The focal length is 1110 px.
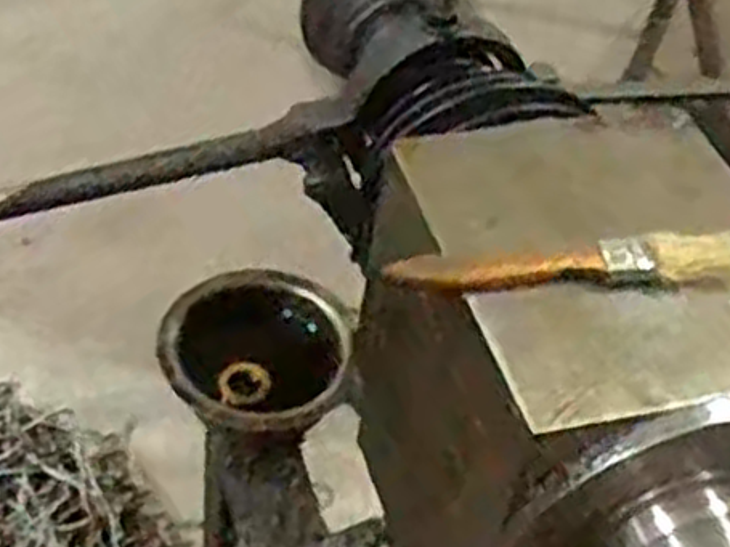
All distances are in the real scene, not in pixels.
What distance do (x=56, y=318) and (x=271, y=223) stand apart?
36.0cm

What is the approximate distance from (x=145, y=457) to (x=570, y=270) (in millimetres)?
1273

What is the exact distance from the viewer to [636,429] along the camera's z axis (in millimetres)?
428

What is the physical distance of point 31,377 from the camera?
5.453 feet

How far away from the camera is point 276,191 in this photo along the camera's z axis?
1663 millimetres

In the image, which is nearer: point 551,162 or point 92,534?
point 551,162

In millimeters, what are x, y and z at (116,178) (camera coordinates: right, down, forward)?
(-137, -52, 609)

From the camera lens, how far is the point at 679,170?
1.773 ft

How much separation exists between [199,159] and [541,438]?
0.29 meters

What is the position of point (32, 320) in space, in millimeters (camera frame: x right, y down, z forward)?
(-510, 71, 1688)

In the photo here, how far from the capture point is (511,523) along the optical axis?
45.6cm

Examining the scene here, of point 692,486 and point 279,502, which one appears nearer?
point 692,486

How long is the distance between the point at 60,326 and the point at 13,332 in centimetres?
7.4

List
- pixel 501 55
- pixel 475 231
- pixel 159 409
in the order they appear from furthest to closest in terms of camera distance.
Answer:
pixel 159 409, pixel 501 55, pixel 475 231

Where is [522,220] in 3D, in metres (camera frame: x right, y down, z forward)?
(0.071, -0.024, 0.509)

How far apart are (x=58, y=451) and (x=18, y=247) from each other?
0.41 meters

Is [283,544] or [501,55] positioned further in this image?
[283,544]

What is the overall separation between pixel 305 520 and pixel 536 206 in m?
0.32

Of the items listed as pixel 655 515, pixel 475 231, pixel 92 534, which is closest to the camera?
pixel 655 515

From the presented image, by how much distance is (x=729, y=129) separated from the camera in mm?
2079

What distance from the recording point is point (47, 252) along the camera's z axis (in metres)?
1.69

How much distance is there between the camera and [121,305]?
1.69m

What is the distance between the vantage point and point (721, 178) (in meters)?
0.54
